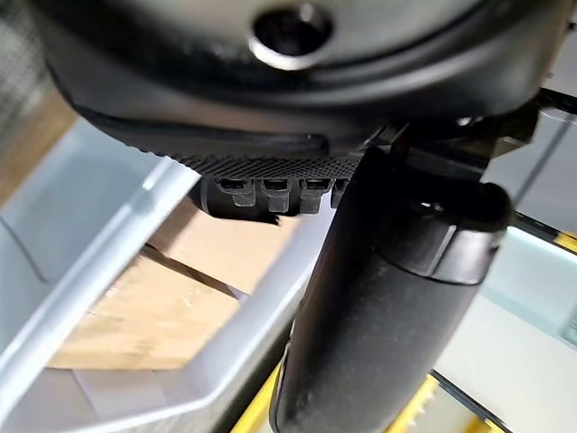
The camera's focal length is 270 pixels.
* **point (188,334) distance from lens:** 20.5 in
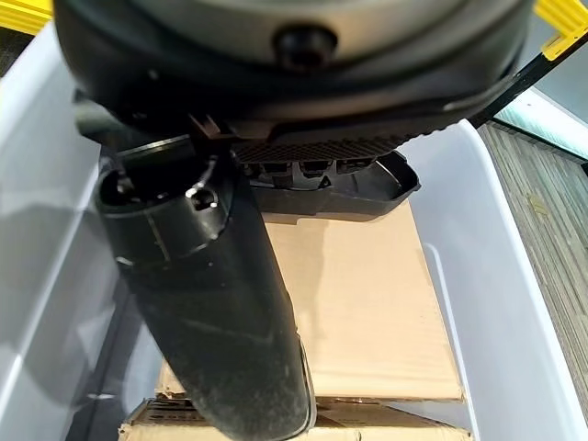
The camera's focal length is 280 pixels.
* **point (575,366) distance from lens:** 35.7 in
